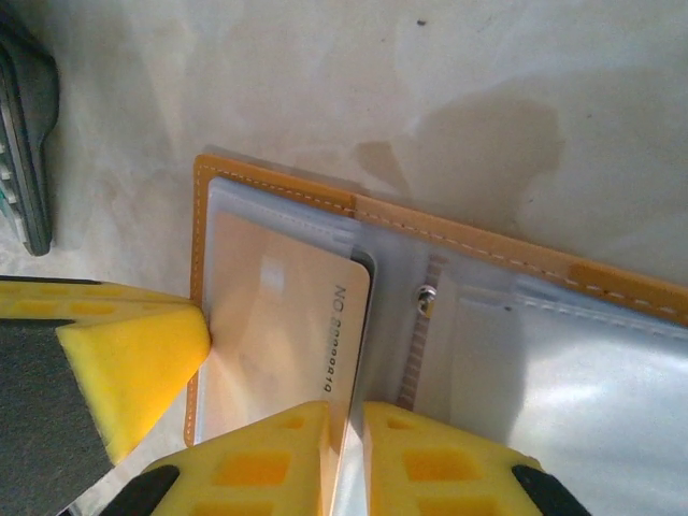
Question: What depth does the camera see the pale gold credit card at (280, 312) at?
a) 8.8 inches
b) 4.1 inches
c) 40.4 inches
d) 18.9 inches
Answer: b)

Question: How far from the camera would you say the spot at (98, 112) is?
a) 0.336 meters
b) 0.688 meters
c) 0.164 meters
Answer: c)

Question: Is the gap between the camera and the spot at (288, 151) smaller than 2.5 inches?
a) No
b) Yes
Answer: a)

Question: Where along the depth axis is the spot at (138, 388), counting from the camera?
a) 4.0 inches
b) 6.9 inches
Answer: a)

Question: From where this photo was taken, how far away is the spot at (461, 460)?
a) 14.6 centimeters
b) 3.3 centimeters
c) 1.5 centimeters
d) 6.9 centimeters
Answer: d)

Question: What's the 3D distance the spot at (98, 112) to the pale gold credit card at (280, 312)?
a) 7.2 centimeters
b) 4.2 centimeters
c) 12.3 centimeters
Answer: c)

